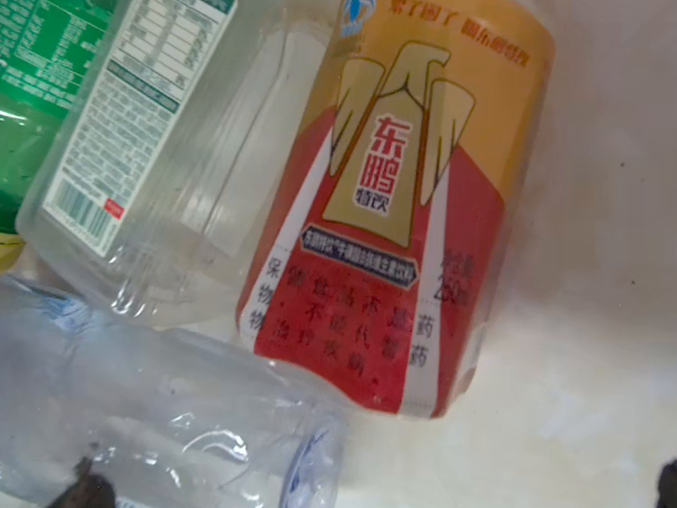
1. i need the depth for the orange-red bottle at (413, 153)
From where the picture was taken, the orange-red bottle at (413, 153) is about 11.8 centimeters away.
2. Assess if point (9, 27) is at a larger distance from the camera than point (207, 21). Answer yes or no.
yes
3. How far from point (654, 299) is point (207, 21)?
The real-world distance between point (207, 21) and point (654, 299) is approximately 13.7 centimeters.
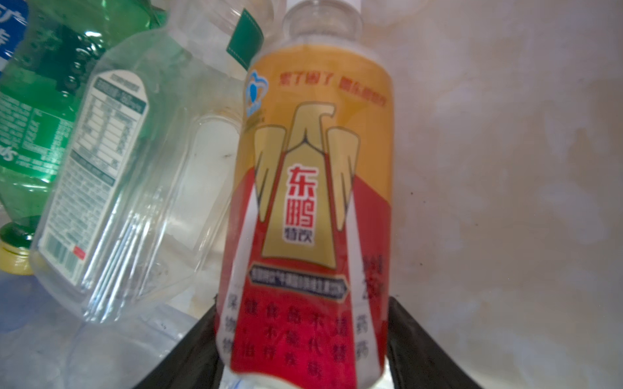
4. i need the depth for the orange-red labelled plastic bottle at (305, 184)
From where the picture was taken, the orange-red labelled plastic bottle at (305, 184) is about 6.2 centimeters away.
5. Assess if point (311, 91) is at a larger distance from the camera than point (120, 331). Answer yes or no.
no
6. How far from the orange-red labelled plastic bottle at (305, 184) is point (522, 193)?
The real-world distance between point (522, 193) and the orange-red labelled plastic bottle at (305, 184) is approximately 9.8 centimeters.
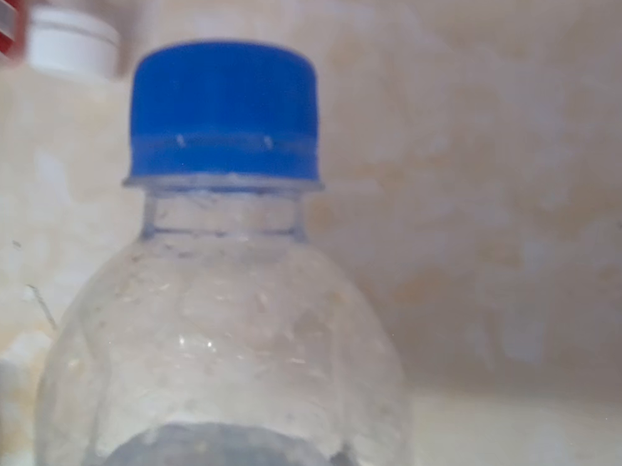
7. i need the depth for point (440, 302)
From where the picture was taken, point (440, 302) is about 15.7 centimeters away.
8. How far from point (532, 36) is point (457, 323)?
The real-world distance between point (457, 323) and point (532, 36) is approximately 9.1 centimeters.
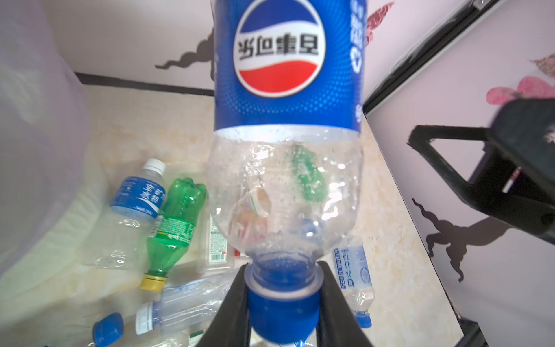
9. i need the depth for point (153, 178)
From where the picture was taken, point (153, 178) is about 32.2 centimeters away.
10. How far from point (218, 62) is point (230, 68)?
The real-world distance between point (230, 68) and point (218, 62) is approximately 0.9 centimeters.
